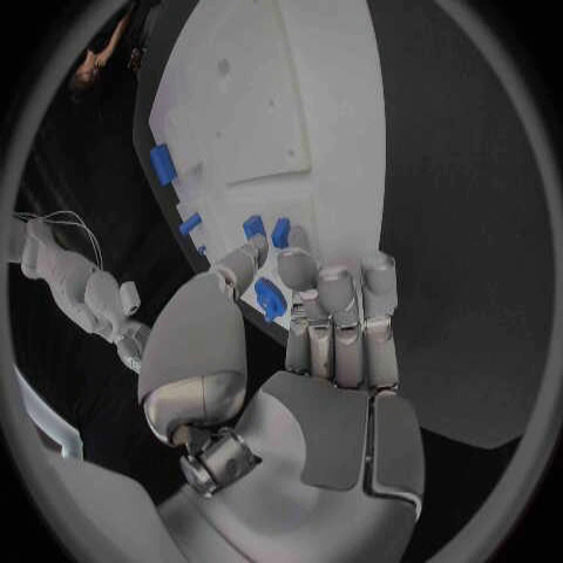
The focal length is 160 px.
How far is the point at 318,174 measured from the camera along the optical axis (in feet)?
0.340

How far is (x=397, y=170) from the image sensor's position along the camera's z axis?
0.073 meters

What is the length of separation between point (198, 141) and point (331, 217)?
16.8cm

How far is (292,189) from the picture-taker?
12.3 cm

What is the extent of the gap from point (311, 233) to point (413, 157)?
0.277 ft

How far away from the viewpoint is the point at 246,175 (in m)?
0.132

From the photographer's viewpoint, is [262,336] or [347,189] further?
[262,336]

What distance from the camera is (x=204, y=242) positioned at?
0.292 m

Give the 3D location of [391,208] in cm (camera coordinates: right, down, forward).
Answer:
(7.1, -3.8, 8.8)

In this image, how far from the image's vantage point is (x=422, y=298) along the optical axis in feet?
0.336

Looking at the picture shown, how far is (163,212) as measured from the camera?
509 millimetres

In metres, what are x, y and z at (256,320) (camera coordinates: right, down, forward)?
(-0.078, 0.089, 0.435)

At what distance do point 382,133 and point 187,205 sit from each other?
31.0cm

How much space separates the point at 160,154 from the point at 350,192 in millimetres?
301

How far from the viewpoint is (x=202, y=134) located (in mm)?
135

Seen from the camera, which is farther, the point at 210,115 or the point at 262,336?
the point at 262,336

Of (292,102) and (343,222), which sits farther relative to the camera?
(343,222)

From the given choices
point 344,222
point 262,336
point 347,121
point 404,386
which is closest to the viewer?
point 347,121

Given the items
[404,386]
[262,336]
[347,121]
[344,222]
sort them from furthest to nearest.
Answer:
[262,336] → [404,386] → [344,222] → [347,121]

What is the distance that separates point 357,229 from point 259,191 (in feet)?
0.301

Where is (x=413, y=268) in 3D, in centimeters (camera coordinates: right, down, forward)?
(9.7, -0.8, 9.7)

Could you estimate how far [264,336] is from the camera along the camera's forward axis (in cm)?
49.0

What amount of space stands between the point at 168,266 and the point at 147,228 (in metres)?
0.173
